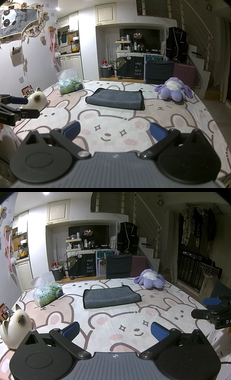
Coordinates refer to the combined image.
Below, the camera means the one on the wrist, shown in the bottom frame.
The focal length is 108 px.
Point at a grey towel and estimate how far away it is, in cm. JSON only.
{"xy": [110, 296], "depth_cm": 58.7}
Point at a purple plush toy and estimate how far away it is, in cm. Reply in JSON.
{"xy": [151, 278], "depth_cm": 70.8}
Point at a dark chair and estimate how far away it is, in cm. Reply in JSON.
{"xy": [119, 265], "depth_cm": 143.7}
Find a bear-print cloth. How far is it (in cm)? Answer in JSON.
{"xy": [115, 322], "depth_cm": 43.3}
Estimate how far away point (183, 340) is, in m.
0.083
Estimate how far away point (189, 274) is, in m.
2.506
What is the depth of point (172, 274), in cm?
286.9
